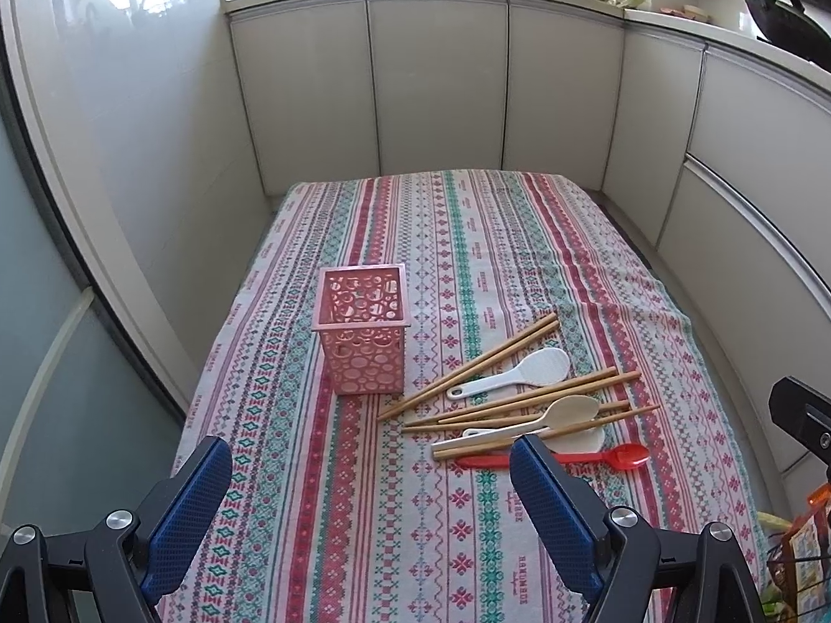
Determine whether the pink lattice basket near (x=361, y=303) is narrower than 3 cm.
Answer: no
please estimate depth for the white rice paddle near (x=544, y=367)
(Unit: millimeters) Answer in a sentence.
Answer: The distance from the camera to the white rice paddle near (x=544, y=367) is 373 mm.
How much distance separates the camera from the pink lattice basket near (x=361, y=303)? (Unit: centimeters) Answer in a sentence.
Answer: From the viewpoint of this photo, the pink lattice basket near (x=361, y=303) is 37.1 cm away.
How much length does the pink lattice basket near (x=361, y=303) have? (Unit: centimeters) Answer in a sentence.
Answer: The overall length of the pink lattice basket near (x=361, y=303) works out to 12.0 cm.
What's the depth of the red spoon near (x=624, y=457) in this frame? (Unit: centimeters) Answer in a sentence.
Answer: From where the picture was taken, the red spoon near (x=624, y=457) is about 28.8 cm away.
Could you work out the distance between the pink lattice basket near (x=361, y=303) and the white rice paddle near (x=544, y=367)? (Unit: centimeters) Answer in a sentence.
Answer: The direct distance between the pink lattice basket near (x=361, y=303) and the white rice paddle near (x=544, y=367) works out to 20.1 cm.
